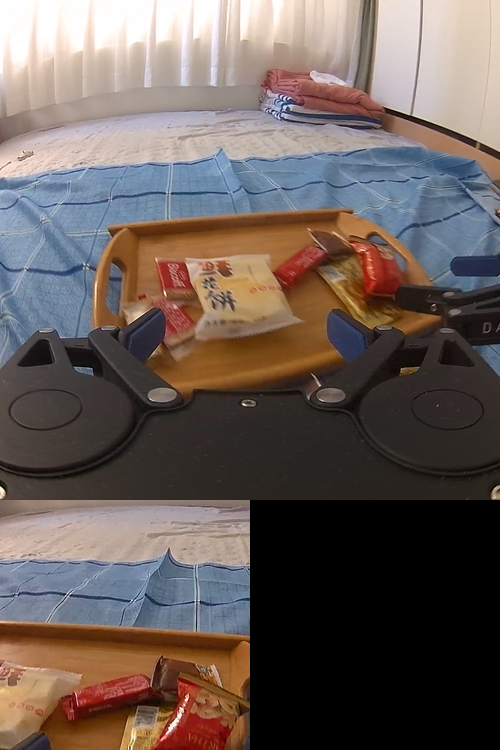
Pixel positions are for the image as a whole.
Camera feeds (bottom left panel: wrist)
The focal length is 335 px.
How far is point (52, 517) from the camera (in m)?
1.34
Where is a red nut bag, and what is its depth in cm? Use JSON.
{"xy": [196, 729], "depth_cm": 22.1}
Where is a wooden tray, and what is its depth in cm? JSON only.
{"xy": [106, 640], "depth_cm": 39.4}
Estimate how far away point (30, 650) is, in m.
0.38
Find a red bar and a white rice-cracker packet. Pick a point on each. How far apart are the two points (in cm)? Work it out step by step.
Red bar: at (111, 696), depth ≈ 28.6 cm
White rice-cracker packet: at (8, 707), depth ≈ 25.8 cm
Offset in the image plane ≈ 8.4 cm
Depth offset = 28.6 − 25.8 = 2.8 cm
Straight-line distance = √(offset in the image plane² + depth offset²) = √(8.4² + 2.8²) = 8.9 cm
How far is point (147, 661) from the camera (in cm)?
36.0
